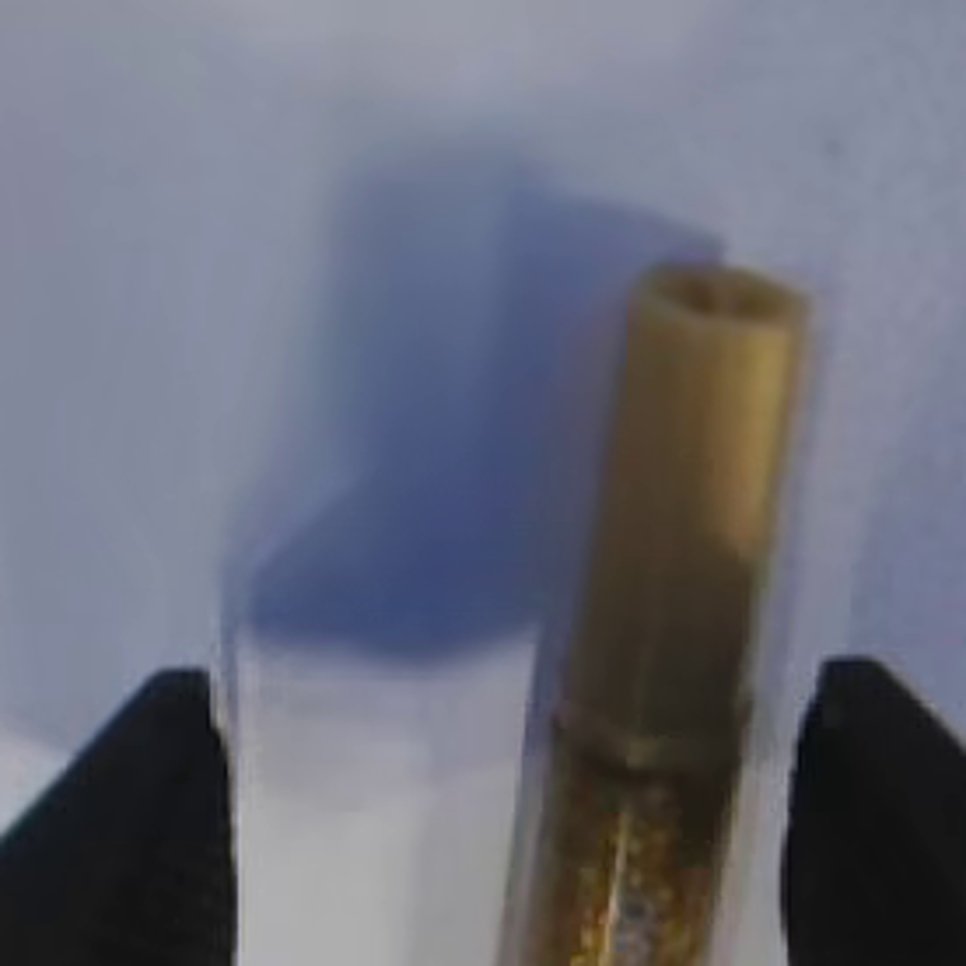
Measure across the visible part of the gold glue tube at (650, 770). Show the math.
True size ≈ 1.3 cm
Opposite edges: (552, 754), (731, 785)
Apparent size = √((731 - 552)² + (785 - 754)²) = 182 px
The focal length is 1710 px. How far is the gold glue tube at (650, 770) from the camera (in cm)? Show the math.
Depth = focal length × true size / apparent size = 1710 × 1.3 / 182 = 12.2 cm
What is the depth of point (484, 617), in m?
0.127
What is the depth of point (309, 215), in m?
0.115
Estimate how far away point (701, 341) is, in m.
0.110
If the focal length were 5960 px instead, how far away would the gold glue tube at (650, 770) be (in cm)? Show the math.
Depth = focal length × true size / apparent size = 5960 × 1.3 / 182 = 42.6 cm
